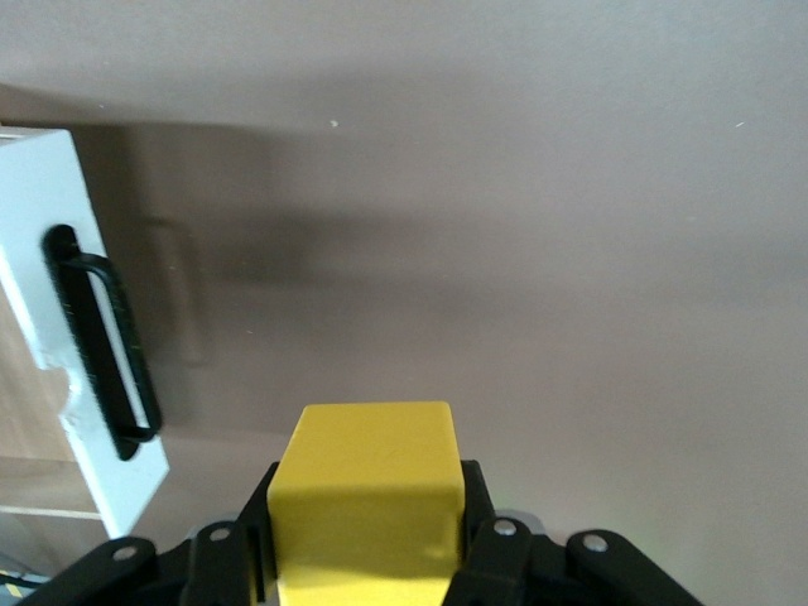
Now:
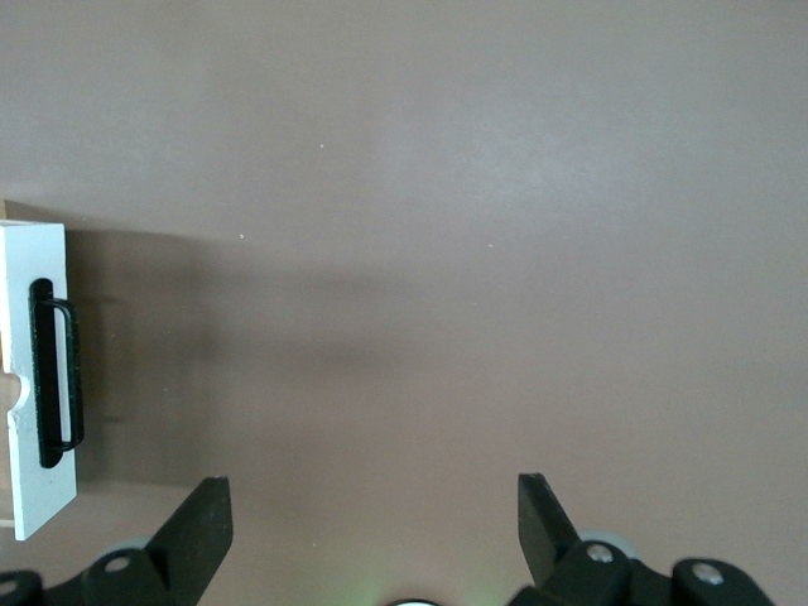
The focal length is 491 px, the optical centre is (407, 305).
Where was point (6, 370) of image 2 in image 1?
[42, 367]
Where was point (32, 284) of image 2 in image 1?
[44, 239]
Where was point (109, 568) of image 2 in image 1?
on the gripper
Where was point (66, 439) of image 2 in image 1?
[143, 425]
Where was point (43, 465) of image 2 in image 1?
[122, 458]
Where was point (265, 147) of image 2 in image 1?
out of view
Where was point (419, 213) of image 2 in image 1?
[627, 74]
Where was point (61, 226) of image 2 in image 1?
[66, 134]
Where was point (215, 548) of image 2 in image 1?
on the gripper
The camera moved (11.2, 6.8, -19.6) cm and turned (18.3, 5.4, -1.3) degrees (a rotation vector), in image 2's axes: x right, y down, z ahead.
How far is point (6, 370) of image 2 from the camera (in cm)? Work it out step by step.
In image 1: (42, 367)
Lens distortion: small
Corrected for the turn = (42, 367) rotated by (-18.3, -5.4, 1.3) degrees = (-83, 542)
Parallax in y = 542 - 370 = 172 px
Pixels from centre = 542 - 305 = 237 px
Depth = (focal length * move down - pixels from centre * move ahead) / parallax = (491 * 6.8 - 237 * (-19.6)) / 172 = (3338.8 - (-4645.2)) / 172 = 7984 / 172 = 46.4 cm
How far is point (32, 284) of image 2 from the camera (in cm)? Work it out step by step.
In image 1: (44, 239)
Lens distortion: small
Corrected for the turn = (44, 239) rotated by (-18.3, -5.4, 1.3) degrees = (-36, 389)
Parallax in y = 389 - 284 = 105 px
Pixels from centre = 389 - 305 = 84 px
Depth = (focal length * move down - pixels from centre * move ahead) / parallax = (491 * 6.8 - 84 * (-19.6)) / 105 = (3338.8 - (-1646.4)) / 105 = 4985.2 / 105 = 47.5 cm
